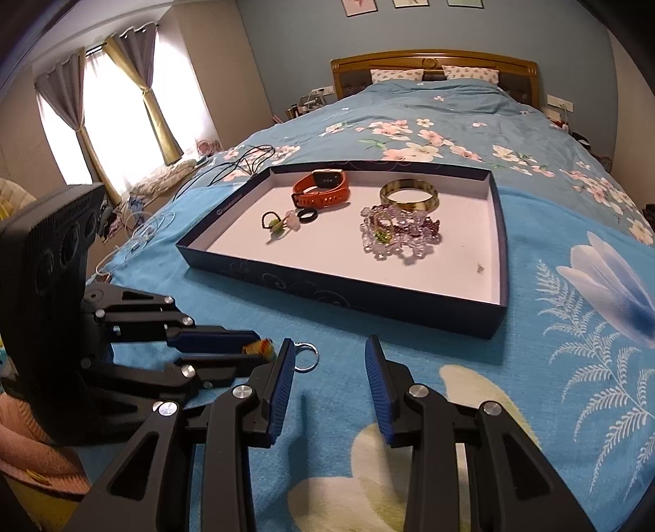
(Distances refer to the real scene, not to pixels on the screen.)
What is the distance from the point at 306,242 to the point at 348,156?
362 mm

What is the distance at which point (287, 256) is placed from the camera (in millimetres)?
223

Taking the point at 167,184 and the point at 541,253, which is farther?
the point at 167,184

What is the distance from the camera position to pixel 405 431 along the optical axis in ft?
0.212

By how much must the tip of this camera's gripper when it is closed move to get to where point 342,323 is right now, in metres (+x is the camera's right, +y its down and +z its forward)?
(0.007, -0.011, 0.033)

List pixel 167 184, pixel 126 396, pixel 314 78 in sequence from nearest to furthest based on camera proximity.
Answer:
pixel 126 396
pixel 167 184
pixel 314 78

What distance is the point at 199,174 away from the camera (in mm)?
914

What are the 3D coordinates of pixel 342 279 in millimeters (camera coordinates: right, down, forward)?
(8, -3, 147)

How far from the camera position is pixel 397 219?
0.218m

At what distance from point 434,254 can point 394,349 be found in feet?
0.286

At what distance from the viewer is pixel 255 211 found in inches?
12.06

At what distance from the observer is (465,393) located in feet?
0.363

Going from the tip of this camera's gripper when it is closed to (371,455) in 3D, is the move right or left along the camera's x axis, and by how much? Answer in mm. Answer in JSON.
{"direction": "right", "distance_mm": 20}

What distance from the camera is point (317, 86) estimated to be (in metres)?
1.958

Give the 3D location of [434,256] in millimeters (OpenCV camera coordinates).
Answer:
(82, -21, 184)

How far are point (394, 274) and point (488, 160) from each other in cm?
53.1

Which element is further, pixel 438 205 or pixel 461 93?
pixel 461 93

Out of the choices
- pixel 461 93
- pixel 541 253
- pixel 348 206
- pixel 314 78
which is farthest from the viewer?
pixel 314 78

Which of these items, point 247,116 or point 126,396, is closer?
point 126,396

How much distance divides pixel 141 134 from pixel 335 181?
2589 millimetres

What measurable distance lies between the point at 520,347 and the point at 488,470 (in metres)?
0.103

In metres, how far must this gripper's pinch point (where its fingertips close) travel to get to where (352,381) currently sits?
0.022

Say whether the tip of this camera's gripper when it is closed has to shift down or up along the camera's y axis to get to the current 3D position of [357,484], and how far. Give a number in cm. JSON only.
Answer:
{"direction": "down", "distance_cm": 6.1}

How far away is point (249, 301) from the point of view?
0.643 ft

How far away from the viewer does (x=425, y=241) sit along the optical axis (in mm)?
196

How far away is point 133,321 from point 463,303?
0.191 metres

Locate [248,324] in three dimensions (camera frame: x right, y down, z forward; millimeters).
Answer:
(-60, 31, 179)
